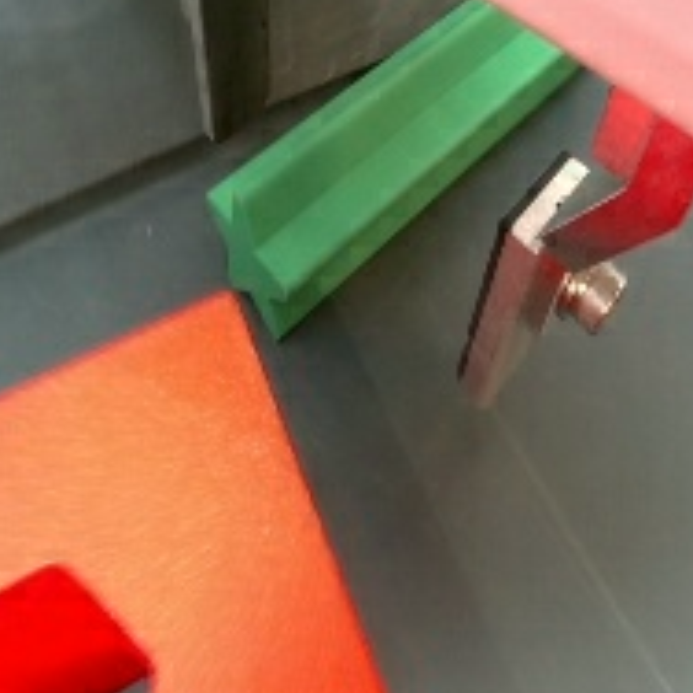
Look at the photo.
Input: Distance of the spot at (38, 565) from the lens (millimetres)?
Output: ~77 millimetres
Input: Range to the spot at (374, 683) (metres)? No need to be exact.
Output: ~0.07 metres
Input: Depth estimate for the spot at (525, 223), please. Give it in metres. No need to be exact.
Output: ~0.11 metres
